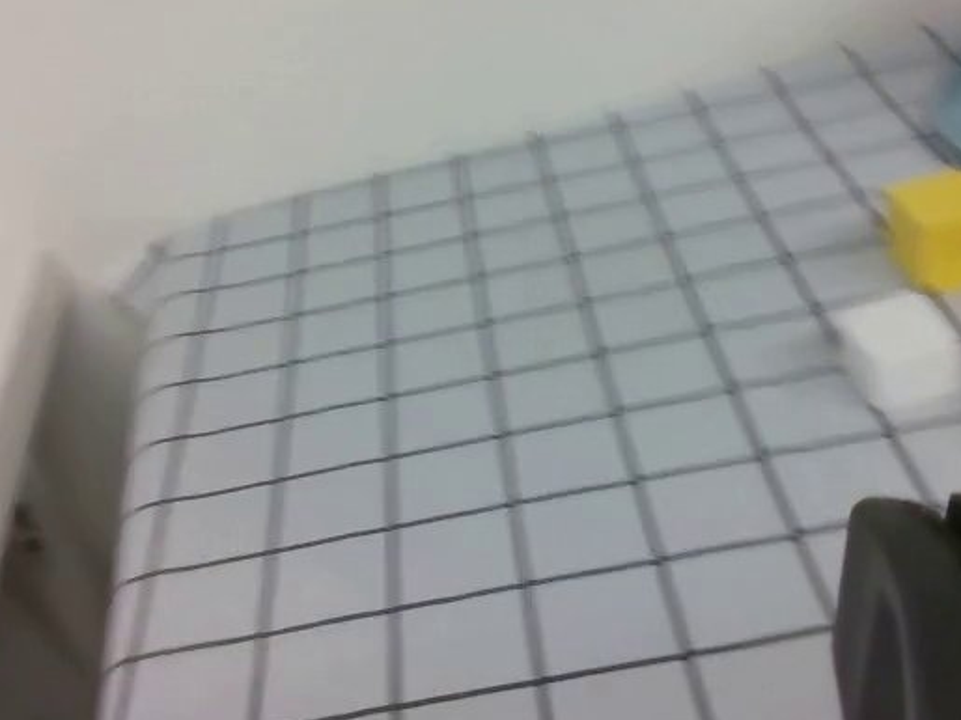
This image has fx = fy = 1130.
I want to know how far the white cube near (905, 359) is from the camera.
42.4 centimetres
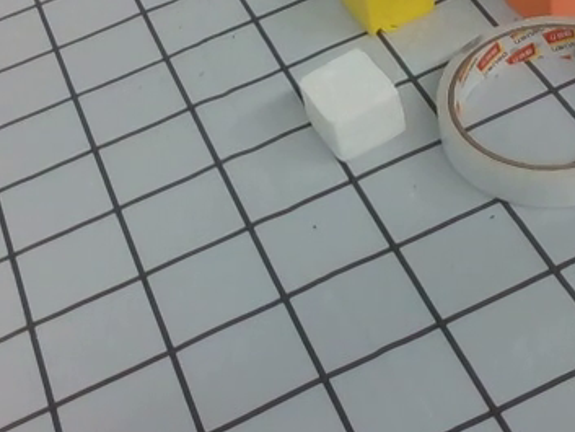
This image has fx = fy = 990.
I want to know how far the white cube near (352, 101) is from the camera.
41.3 centimetres
